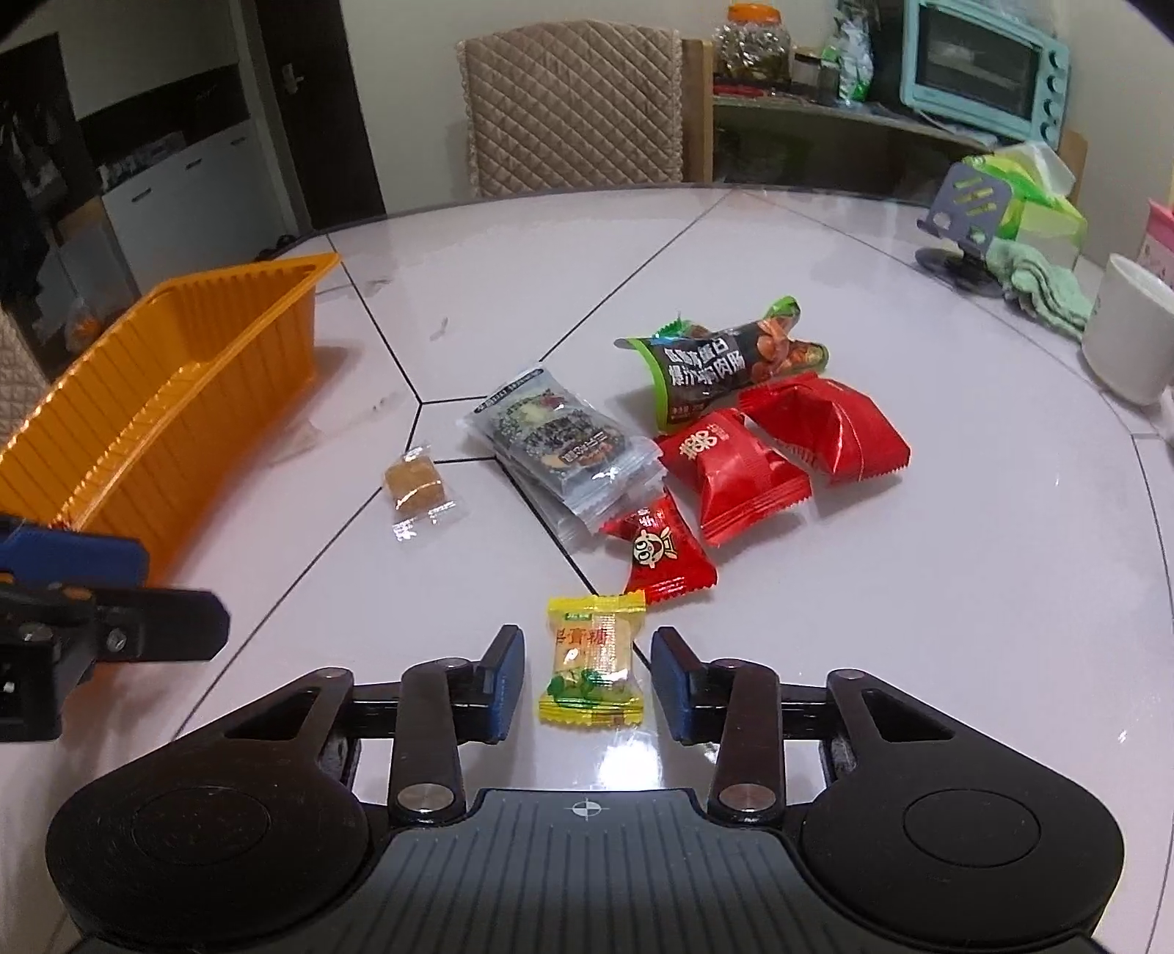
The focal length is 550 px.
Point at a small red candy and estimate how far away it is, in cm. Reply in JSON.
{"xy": [665, 551], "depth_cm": 18.2}
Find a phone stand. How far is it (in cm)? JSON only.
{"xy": [969, 213], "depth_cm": 30.4}
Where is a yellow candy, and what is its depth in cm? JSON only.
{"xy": [593, 659], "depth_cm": 16.4}
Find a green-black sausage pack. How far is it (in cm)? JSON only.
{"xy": [727, 360], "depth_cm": 22.9}
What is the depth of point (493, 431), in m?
0.224
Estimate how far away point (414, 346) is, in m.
0.313
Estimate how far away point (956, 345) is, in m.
0.284
